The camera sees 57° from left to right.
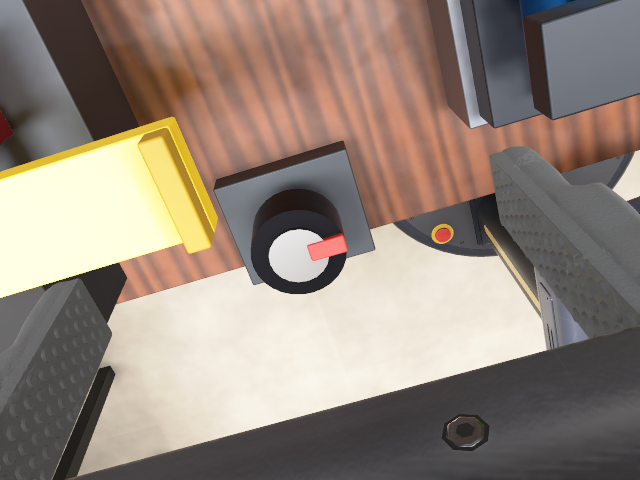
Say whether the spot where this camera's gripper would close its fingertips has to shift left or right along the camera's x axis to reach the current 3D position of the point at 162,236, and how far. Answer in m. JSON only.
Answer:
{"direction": "left", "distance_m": 0.086}

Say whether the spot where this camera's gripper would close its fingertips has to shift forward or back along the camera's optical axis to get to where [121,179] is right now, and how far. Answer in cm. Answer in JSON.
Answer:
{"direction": "forward", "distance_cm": 17.6}

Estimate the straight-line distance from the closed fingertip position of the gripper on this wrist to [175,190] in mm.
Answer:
179

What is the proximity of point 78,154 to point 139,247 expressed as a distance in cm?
6.4

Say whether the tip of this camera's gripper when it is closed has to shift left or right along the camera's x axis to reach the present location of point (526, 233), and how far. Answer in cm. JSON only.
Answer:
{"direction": "right", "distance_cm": 5.5}

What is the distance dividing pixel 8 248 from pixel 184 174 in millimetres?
121

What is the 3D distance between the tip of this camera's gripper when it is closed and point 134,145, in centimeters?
20.0

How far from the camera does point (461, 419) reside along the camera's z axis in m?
0.06

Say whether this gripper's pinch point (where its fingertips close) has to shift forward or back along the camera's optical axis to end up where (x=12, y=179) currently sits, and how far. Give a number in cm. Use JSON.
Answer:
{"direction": "forward", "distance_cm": 17.3}

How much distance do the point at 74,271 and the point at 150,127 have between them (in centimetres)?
10.3

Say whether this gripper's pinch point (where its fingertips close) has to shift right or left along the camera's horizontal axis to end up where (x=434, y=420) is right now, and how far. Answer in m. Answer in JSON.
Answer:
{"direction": "right", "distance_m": 0.020}

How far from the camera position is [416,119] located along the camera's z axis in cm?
59.6

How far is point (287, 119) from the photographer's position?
0.59 meters

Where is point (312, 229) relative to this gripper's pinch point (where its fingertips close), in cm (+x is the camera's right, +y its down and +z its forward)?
(0.1, -1.2, 37.9)

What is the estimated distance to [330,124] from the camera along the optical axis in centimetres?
59.3

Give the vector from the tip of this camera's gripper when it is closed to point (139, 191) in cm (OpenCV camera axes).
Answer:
(-9.6, -3.0, 18.0)

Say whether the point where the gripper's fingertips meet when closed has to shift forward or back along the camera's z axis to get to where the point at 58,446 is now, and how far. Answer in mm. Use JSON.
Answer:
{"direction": "back", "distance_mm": 31}

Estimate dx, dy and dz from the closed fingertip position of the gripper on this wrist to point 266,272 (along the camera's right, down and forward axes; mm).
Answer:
(-43, 28, 397)

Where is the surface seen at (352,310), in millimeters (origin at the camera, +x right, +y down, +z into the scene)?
(91, 198, 1643)

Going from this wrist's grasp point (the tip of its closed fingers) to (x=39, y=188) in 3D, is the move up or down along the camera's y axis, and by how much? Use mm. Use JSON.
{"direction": "up", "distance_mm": 32}
